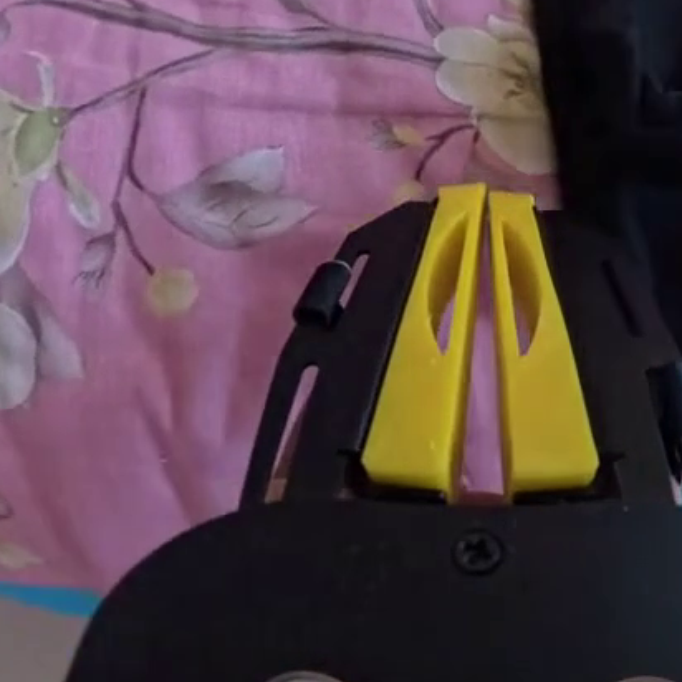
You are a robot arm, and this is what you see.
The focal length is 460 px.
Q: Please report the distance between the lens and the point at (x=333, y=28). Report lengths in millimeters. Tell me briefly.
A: Along the camera's viewing axis, the point at (x=333, y=28) is 176 mm out.
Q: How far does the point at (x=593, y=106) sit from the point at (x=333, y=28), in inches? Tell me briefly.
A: From the point at (x=333, y=28) to the point at (x=593, y=106) it is 5.0 in.
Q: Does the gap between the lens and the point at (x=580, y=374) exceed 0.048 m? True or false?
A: True
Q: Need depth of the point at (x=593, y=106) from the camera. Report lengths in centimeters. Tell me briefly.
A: The z-distance from the camera to the point at (x=593, y=106) is 17.1 cm.
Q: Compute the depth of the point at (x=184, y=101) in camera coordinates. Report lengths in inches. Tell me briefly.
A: The camera is separated from the point at (x=184, y=101) by 6.8 in.
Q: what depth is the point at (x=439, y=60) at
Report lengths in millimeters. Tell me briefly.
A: In this image, the depth of the point at (x=439, y=60) is roughly 181 mm.
